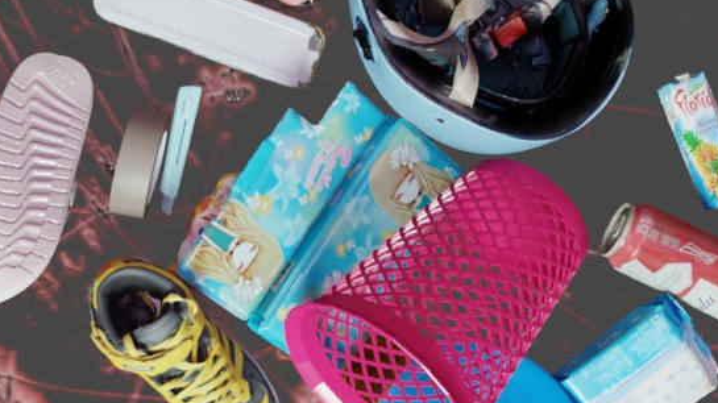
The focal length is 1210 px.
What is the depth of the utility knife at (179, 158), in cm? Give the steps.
Edge pixels: (192, 85), (162, 212)
Physical size parallel to the image plane ~ 11.7 cm
Apparent size = sqrt((192 - 162)**2 + (212 - 85)**2) = 130 px
Distance from the camera = focal length * physical size / apparent size = 1210 * 11.7 / 130 = 108.9 cm
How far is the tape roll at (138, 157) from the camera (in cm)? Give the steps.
Edge pixels: (151, 110), (127, 217)
Physical size parallel to the image plane ~ 9.5 cm
Apparent size = sqrt((151 - 127)**2 + (217 - 110)**2) = 110 px
Distance from the camera = focal length * physical size / apparent size = 1210 * 9.5 / 110 = 104.5 cm
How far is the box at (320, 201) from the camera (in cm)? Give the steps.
Edge pixels: (398, 118), (227, 310)
Physical size parallel to the image plane ~ 22.4 cm
Apparent size = sqrt((398 - 227)**2 + (310 - 118)**2) = 257 px
Distance from the camera = focal length * physical size / apparent size = 1210 * 22.4 / 257 = 105.5 cm
